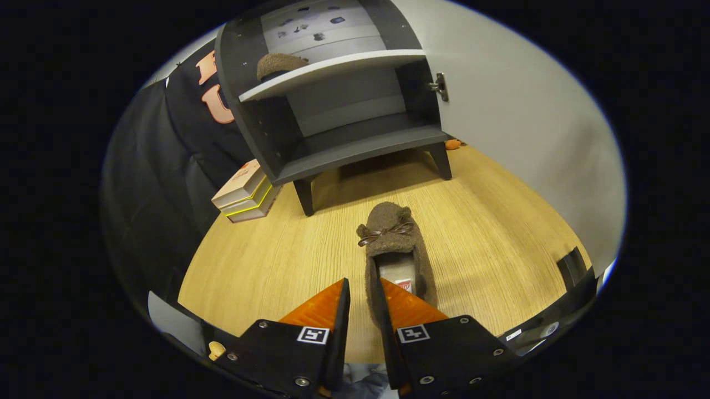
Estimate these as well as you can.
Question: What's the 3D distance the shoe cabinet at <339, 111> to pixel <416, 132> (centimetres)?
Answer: approximately 27 cm

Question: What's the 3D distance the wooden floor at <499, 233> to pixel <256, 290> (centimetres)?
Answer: approximately 42 cm

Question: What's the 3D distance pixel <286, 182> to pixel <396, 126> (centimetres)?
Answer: approximately 27 cm

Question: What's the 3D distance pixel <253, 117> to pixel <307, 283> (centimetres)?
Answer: approximately 34 cm

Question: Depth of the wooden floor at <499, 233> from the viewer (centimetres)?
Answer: approximately 22 cm

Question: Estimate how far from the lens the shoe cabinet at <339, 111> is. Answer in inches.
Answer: approximately 18 in

